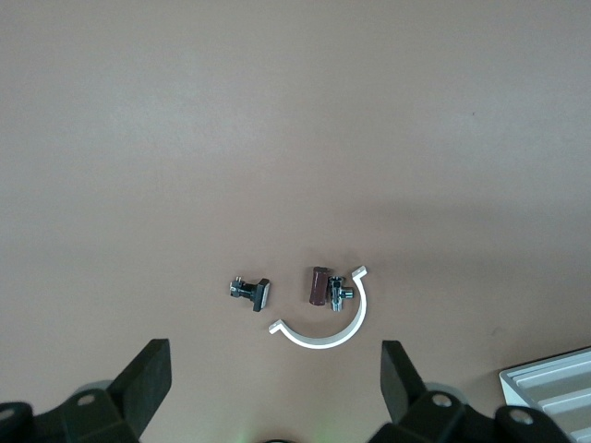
### Find out if the surface at (383, 409) is farther than 30 centimetres from the camera
Yes.

### Q: distance between the surface at (520, 104) and the surface at (383, 409), in centimeters?
Approx. 58.3 centimetres.

### How much distance separates the camera from the surface at (520, 104), in centimeters?
Approx. 56.8 centimetres.

